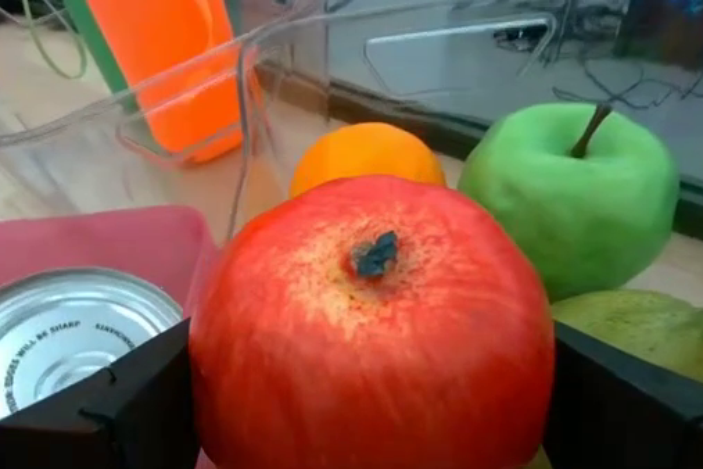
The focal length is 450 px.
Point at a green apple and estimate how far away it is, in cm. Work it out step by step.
Location: (571, 175)
Edges: (515, 111), (645, 266)
Apparent size = sqrt((645 - 515)^2 + (266 - 111)^2) = 202 px
Physical size ≈ 7.4 cm
Depth = focal length * physical size / apparent size = 450 * 7.4 / 202 = 16.5 cm
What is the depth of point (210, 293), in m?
0.08
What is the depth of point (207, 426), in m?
0.08
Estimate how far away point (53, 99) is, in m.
0.41
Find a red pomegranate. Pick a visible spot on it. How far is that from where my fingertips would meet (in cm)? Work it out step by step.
Where the fingertips would meet: pixel (363, 328), depth ≈ 10.9 cm
Red pomegranate: pixel (375, 333), depth ≈ 6.7 cm
Ahead = object depth - fingertip depth = 6.7 - 10.9 = -4.2 cm
Right of the fingertips ≈ -0.2 cm
Down from the fingertips ≈ -0.6 cm
Distance = sqrt(ahead^2 + right^2 + down^2) = sqrt((-4.2)^2 + (-0.2)^2 + (-0.6)^2) = 4.2 cm
